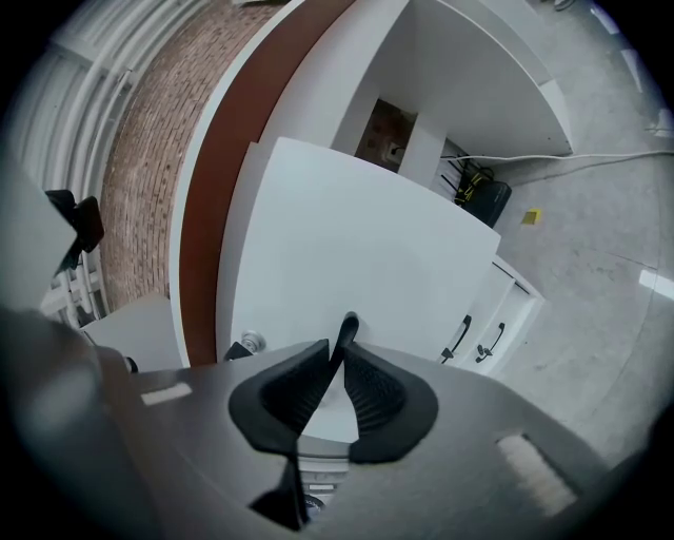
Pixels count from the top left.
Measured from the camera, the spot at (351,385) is 93 mm away.
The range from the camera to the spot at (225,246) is 170 mm.
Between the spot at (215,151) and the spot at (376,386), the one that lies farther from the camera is the spot at (215,151).
